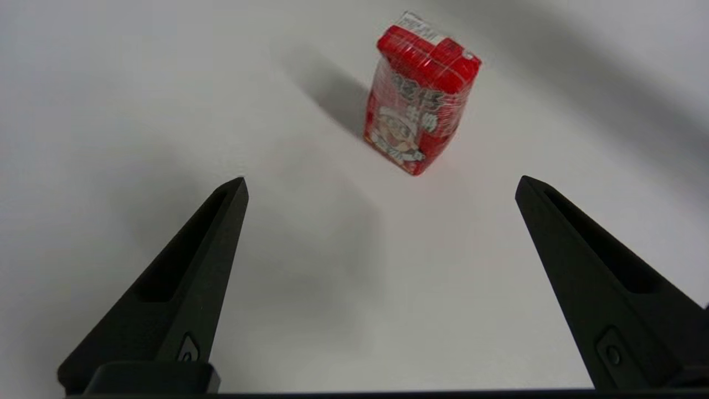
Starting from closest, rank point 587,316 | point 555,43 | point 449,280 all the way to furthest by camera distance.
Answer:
point 587,316, point 449,280, point 555,43

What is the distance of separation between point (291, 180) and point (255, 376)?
0.121 meters

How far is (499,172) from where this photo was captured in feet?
0.798

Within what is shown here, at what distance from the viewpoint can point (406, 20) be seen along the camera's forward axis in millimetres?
176

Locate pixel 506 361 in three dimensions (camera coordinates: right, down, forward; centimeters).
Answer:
(8.2, 8.8, 20.0)

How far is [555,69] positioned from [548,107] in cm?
3.7

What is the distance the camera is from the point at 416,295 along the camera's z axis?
0.700 ft

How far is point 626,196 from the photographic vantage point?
0.236m

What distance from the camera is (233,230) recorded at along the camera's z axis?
10.7 centimetres

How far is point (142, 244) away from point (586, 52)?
35.5 centimetres

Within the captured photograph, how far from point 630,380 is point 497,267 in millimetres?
151

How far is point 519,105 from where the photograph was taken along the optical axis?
0.864ft

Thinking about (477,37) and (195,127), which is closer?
(195,127)

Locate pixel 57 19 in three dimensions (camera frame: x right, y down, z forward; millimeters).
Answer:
(-252, -154, 295)

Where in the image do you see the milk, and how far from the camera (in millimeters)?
(419,93), 176 millimeters

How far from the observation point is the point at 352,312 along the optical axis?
21.0cm

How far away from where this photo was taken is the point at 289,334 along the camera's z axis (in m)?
0.206

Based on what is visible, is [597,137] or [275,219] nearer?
[275,219]
